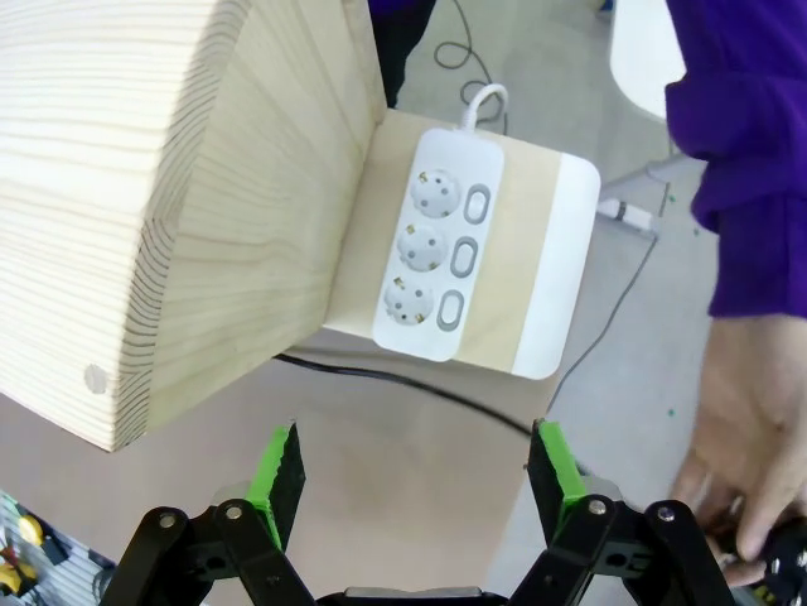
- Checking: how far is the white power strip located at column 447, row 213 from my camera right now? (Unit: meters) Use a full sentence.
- The estimated depth of the white power strip located at column 447, row 213 from the camera is 0.340 meters.
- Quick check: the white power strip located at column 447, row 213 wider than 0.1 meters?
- no
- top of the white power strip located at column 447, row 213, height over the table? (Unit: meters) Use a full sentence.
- The top of the white power strip located at column 447, row 213 is 0.090 meters above the table.
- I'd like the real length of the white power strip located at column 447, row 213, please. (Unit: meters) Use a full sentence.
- Lengthwise, the white power strip located at column 447, row 213 comes in at around 0.197 meters.
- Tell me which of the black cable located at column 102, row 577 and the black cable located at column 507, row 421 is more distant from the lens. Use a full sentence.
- Comparing the black cable located at column 507, row 421 and the black cable located at column 102, row 577, the more distant object is the black cable located at column 102, row 577.
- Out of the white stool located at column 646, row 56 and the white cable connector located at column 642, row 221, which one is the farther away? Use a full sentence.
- Out of the white stool located at column 646, row 56 and the white cable connector located at column 642, row 221, the one further from the camera is the white cable connector.
